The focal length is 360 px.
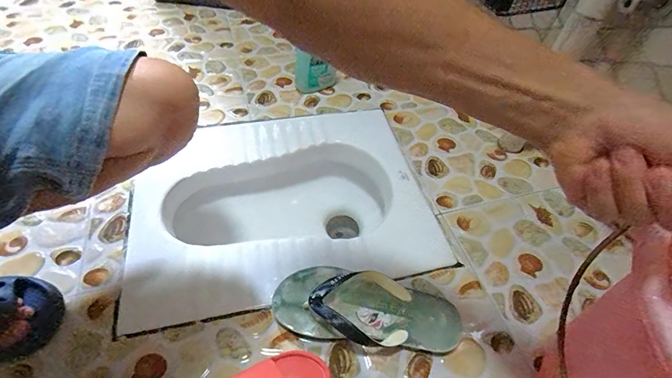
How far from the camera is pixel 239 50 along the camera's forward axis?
38.37 inches

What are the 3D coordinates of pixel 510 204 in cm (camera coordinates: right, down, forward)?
(33.8, 3.0, 68.6)

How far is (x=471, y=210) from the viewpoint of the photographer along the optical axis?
664 millimetres

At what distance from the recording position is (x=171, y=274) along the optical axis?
55.1cm

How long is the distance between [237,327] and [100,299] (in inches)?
8.13

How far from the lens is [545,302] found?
1.842ft

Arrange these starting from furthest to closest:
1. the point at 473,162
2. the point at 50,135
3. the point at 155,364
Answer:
the point at 473,162 → the point at 155,364 → the point at 50,135

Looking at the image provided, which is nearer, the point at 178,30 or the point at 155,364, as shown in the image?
the point at 155,364

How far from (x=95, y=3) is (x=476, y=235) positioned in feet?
4.150

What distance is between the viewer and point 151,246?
583mm

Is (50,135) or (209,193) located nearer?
(50,135)

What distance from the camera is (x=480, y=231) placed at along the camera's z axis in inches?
25.15

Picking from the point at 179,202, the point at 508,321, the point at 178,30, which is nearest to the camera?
the point at 508,321

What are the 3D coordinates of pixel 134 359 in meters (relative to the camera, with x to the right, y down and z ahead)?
(-0.267, 0.226, 0.470)

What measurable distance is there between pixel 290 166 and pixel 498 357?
47.8cm

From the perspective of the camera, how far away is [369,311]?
1.694 ft

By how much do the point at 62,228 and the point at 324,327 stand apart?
46.7 centimetres

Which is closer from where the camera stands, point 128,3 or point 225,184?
point 225,184

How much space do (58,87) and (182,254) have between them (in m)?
0.297

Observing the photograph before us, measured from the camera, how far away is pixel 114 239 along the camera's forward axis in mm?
581

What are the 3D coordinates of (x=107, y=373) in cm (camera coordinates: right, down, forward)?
(-29.3, 23.7, 45.6)

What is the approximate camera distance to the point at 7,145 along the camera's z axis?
0.341 m

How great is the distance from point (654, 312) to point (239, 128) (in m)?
0.715
